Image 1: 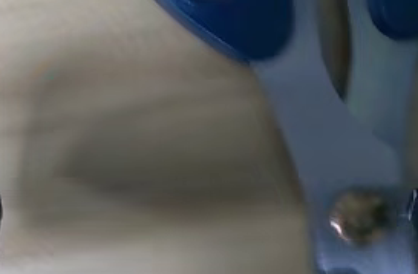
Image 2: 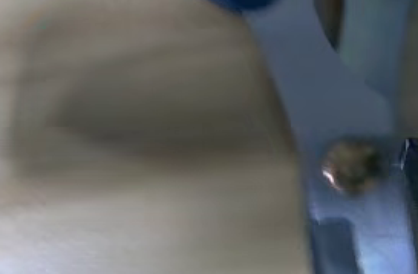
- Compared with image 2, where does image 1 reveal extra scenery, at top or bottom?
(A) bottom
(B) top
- B
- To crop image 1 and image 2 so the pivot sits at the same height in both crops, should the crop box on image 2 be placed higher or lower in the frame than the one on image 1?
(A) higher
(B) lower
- A
